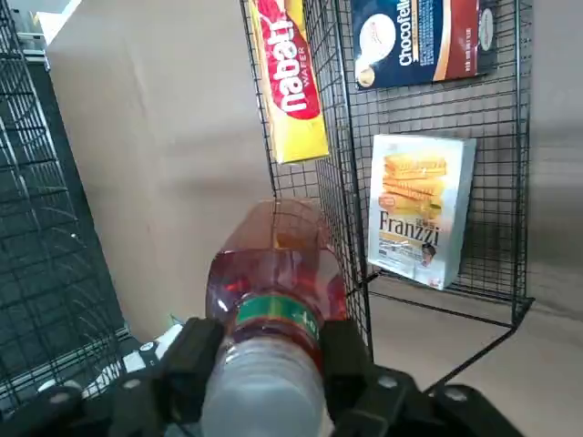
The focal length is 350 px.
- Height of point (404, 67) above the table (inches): 2.4
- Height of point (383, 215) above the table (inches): 2.0
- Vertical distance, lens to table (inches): 15.2
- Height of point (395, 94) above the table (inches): 0.0
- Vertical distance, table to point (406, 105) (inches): 0.0
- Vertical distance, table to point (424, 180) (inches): 2.0
